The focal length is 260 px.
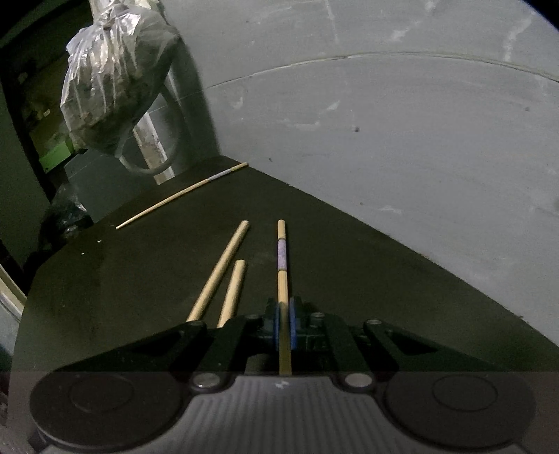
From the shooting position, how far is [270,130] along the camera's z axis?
304 mm

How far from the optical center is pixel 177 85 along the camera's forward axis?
1.710ft

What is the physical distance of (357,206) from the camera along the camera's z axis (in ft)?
0.792

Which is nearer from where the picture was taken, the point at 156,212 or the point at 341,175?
the point at 341,175

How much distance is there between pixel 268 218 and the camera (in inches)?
10.72

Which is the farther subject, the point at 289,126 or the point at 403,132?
the point at 289,126

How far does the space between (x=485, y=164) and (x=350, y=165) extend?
126mm

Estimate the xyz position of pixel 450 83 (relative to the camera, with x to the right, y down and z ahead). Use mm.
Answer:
(93, -90, 102)

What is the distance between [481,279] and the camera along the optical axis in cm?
14.9

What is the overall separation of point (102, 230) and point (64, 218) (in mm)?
1399

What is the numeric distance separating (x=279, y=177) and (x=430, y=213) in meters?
0.223

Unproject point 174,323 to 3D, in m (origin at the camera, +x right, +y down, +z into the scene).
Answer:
(-0.091, 0.065, 0.193)

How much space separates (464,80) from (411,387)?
146 mm

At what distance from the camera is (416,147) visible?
0.495 feet

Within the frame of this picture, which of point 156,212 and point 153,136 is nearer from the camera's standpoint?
point 156,212

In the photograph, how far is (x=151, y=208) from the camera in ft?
1.233

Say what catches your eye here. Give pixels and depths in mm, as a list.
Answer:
- plastic bag (111, 73): 283 mm
- banded chopstick (282, 265): 202 mm
- dark desk (104, 279): 270 mm

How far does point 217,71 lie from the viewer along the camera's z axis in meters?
0.325
